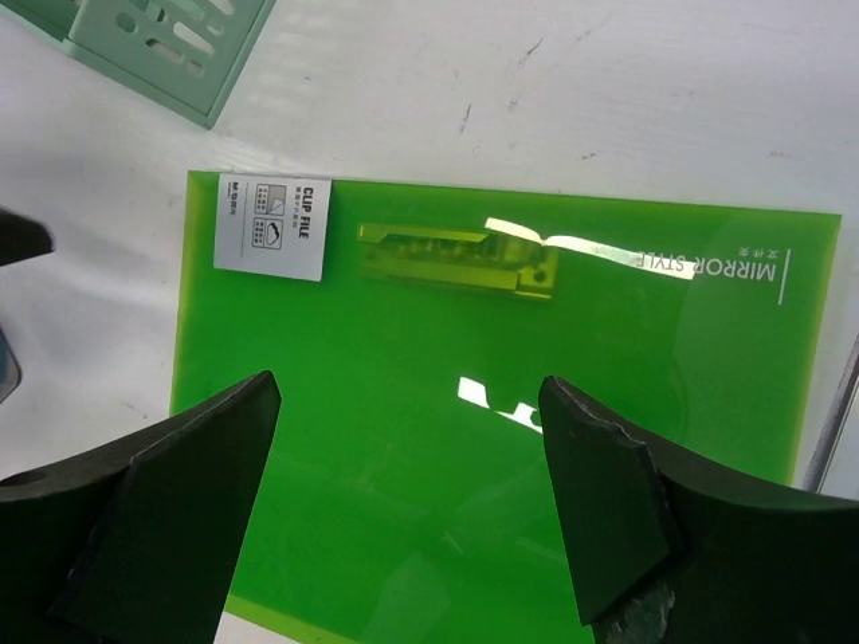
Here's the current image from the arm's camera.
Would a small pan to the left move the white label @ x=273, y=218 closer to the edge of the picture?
no

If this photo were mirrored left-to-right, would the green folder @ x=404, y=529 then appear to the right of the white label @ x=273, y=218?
no

